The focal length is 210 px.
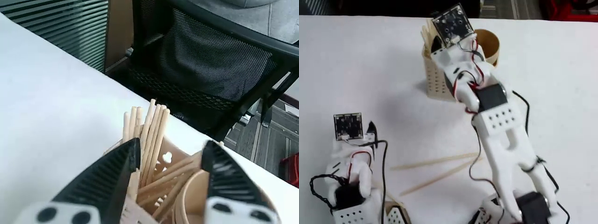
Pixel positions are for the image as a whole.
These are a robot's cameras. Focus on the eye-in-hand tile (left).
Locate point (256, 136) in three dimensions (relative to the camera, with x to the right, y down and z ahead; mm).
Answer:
(763, 182, 1578)

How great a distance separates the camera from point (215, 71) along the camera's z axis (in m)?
0.616

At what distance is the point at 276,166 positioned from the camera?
1431 mm

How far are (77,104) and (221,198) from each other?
0.386 meters

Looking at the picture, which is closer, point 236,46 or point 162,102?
point 236,46

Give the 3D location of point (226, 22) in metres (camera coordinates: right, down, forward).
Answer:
(0.161, -0.198, 0.467)

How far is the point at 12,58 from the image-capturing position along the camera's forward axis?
0.459 meters

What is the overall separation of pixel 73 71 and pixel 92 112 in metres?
0.126

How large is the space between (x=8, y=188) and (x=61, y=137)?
10.5 centimetres

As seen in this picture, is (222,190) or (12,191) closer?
(222,190)

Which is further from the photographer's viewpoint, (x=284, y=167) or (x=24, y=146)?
(x=284, y=167)

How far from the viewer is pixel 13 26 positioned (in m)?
0.533

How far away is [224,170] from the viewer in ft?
0.325

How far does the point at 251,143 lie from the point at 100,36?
1.232m

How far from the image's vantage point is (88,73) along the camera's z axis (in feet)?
1.602

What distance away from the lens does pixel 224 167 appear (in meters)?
0.101

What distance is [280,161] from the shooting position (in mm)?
1476
